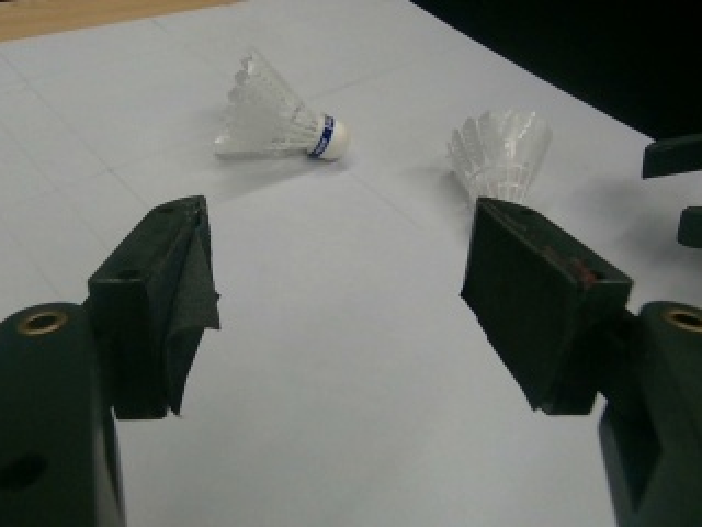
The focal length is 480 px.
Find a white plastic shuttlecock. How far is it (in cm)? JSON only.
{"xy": [499, 148], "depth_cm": 27.8}
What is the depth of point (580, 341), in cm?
7.9
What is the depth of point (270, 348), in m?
0.211
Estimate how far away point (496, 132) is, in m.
0.278
